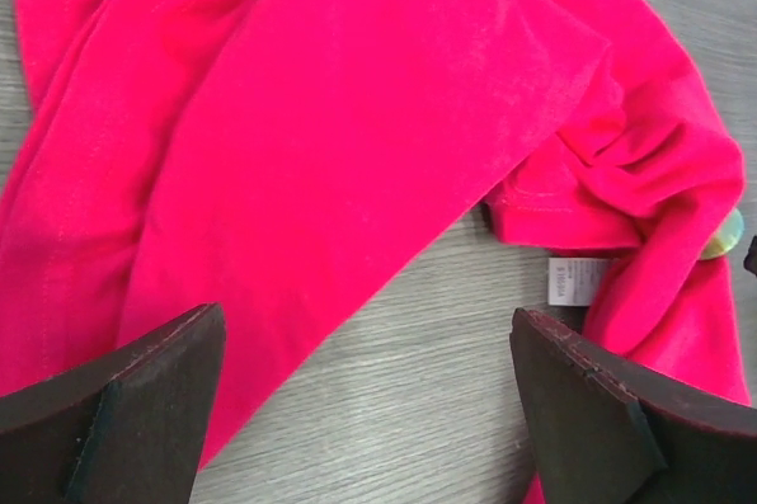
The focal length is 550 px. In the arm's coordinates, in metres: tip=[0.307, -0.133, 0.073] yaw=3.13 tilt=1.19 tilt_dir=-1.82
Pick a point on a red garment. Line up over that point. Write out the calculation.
Red garment: at (295, 98)
Where the gripper would land: (297, 334)
Gap right in the image ≈ -0.012 m
Gap up in the image ≈ 0.077 m
Image right, in the arm's axes = (cos(yaw), sin(yaw)) = (cos(3.13), sin(3.13)) = (-1.000, 0.012)
Image up, in the arm's axes = (-sin(yaw), cos(yaw)) = (-0.012, -1.000)
Move = gap right · image right + gap up · image up = -0.012 · (-1.000, 0.012) + 0.077 · (-0.012, -1.000) = (0.011, -0.077) m
New position = tip + move = (0.307, -0.133) + (0.011, -0.077) = (0.318, -0.210) m
Distance to move = √(0.011² + (-0.077)²) = 0.078 m
Lined up before moving (within 0.02 m)? 0.078 ≥ 0.02, so no
